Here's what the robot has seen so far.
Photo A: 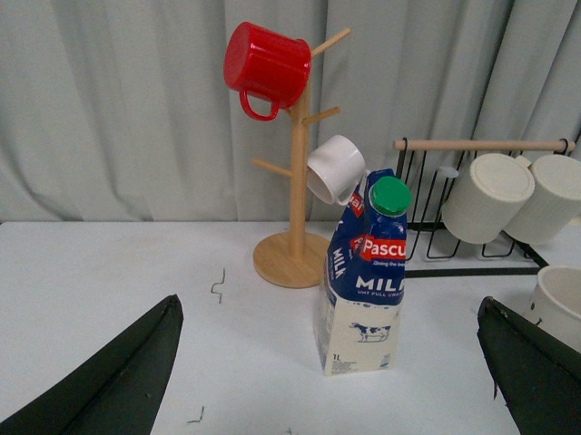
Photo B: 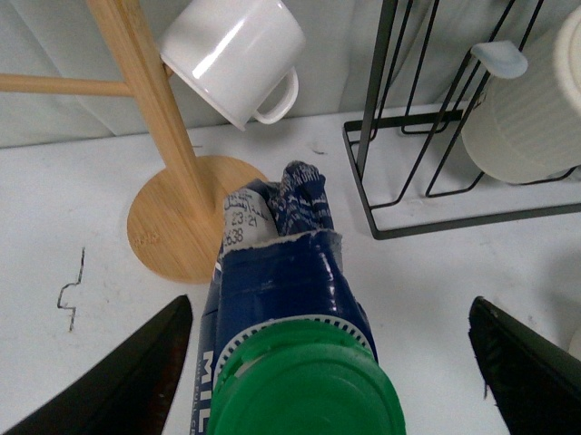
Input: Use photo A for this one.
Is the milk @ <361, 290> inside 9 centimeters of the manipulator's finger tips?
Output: no
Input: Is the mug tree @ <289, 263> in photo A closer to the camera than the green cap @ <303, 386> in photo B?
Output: no
